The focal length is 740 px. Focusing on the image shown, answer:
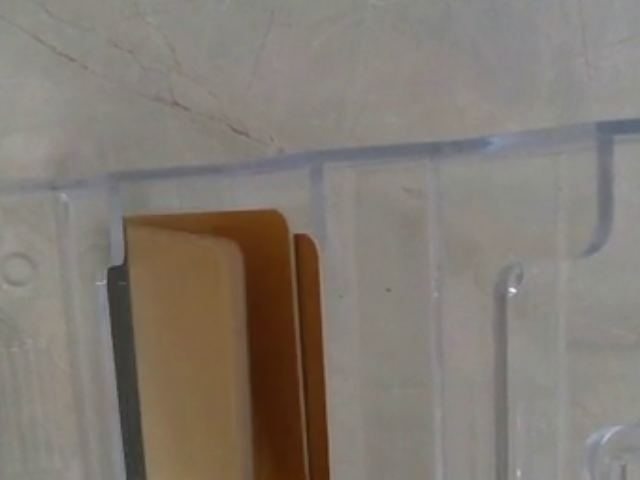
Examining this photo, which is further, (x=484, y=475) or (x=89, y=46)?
(x=484, y=475)

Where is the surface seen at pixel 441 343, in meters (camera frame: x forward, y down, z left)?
(0.187, 0.026, -0.030)

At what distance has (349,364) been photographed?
180 mm

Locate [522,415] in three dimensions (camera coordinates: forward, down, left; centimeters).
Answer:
(19.6, 4.6, -5.2)

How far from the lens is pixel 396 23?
7.05 inches

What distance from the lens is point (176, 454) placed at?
0.10 m

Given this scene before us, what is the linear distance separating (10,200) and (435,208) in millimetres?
99

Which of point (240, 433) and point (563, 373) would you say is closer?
point (240, 433)

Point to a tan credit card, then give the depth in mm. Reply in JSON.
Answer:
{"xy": [191, 411], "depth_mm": 97}

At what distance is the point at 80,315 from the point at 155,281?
6.4 centimetres

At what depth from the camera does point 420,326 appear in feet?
0.61

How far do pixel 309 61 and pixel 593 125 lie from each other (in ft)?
0.25

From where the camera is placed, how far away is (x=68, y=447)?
6.24 inches

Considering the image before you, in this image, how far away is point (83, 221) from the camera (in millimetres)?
157

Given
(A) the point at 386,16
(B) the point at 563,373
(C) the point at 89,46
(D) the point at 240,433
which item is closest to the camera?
(D) the point at 240,433

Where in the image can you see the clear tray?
(533, 337)

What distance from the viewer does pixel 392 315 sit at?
0.18 metres

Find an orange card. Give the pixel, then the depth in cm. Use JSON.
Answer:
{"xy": [287, 375], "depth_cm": 9.2}

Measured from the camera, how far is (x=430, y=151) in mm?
183
